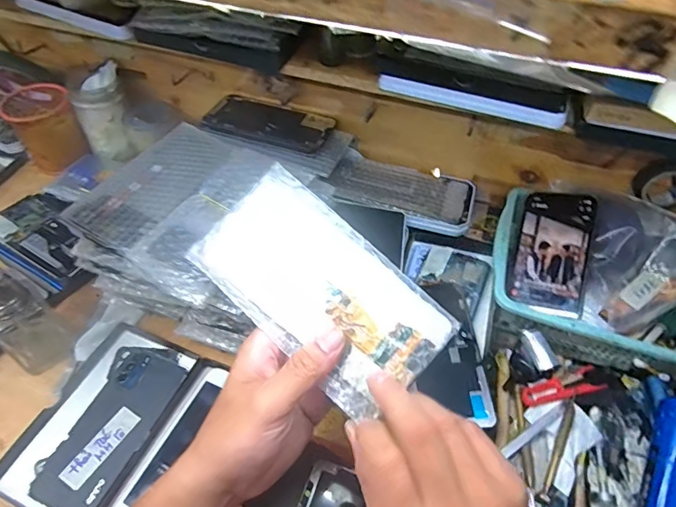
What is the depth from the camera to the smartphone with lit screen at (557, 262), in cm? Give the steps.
Opposite edges: (559, 192), (542, 311)
Physical size across the view: about 13.1 cm
Apparent size = sqrt((559 - 542)^2 + (311 - 192)^2) = 120 px
Focal length: about 450 px
Depth = focal length * physical size / apparent size = 450 * 13.1 / 120 = 49.1 cm
